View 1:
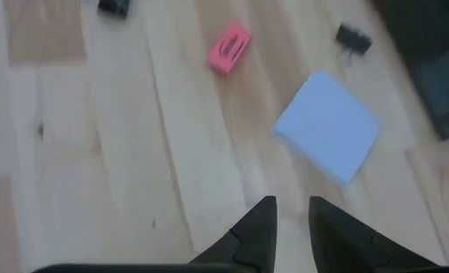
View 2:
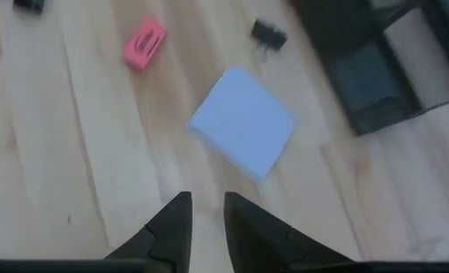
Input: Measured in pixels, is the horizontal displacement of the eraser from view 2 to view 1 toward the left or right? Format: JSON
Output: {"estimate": "right"}
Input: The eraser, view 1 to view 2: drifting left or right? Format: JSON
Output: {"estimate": "left"}
